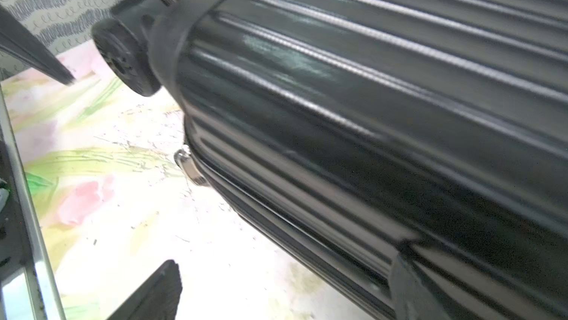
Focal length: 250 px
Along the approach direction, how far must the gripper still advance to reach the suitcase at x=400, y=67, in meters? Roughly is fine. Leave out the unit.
0.02
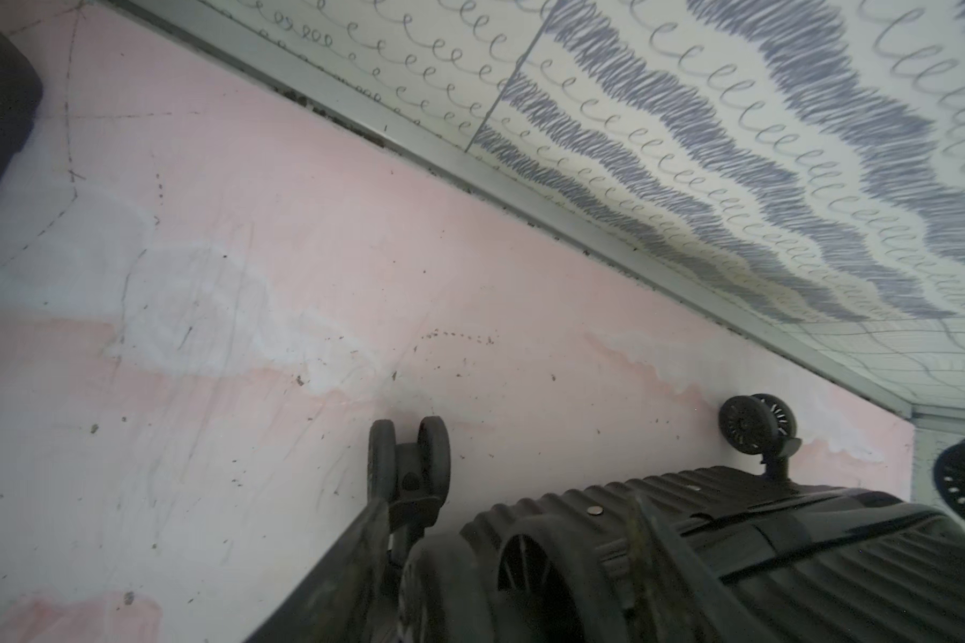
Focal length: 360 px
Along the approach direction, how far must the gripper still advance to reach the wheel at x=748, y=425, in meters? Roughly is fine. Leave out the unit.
0.20
